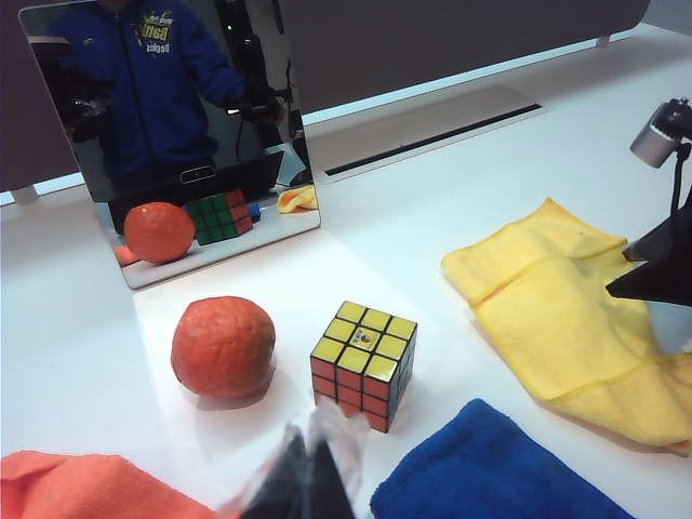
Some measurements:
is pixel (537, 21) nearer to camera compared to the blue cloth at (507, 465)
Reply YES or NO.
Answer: NO.
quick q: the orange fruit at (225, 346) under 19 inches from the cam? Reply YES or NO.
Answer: YES.
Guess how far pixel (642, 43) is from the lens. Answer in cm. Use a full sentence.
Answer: The camera sees pixel (642, 43) at a depth of 96.0 centimeters.
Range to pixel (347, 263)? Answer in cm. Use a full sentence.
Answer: Measured from the camera, pixel (347, 263) is 47.5 centimeters away.
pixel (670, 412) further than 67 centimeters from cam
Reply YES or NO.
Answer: NO.
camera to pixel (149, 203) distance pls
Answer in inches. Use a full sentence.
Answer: In this image, the depth of pixel (149, 203) is roughly 17.0 inches.
